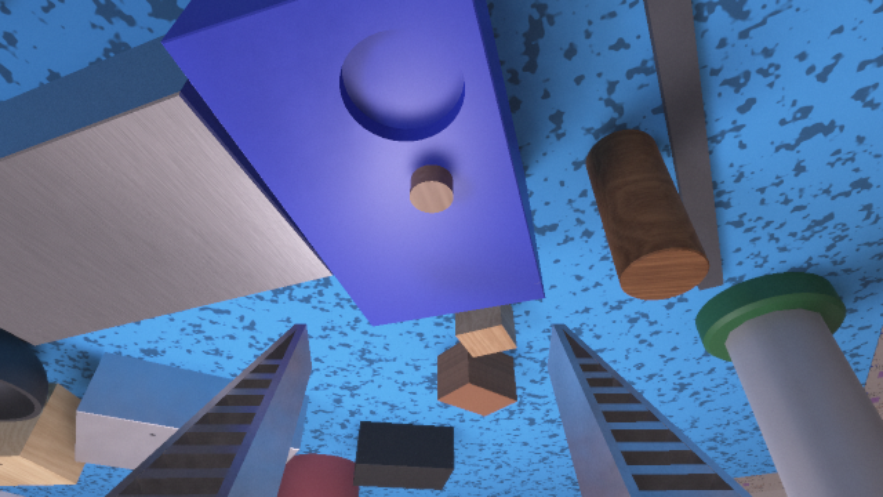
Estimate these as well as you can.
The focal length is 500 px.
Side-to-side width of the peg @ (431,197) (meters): 0.014
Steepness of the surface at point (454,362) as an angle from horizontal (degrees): 90
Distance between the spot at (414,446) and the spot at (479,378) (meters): 0.176
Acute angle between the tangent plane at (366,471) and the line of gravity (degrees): 89
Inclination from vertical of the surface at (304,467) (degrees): 0
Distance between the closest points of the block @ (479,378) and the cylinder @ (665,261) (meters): 0.173
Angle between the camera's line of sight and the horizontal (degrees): 41
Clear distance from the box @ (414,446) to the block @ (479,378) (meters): 0.122
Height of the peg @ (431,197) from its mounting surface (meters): 0.008
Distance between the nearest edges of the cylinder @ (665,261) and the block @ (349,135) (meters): 0.031
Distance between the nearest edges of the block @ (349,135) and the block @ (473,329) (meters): 0.089
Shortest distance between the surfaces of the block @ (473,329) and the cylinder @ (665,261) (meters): 0.103
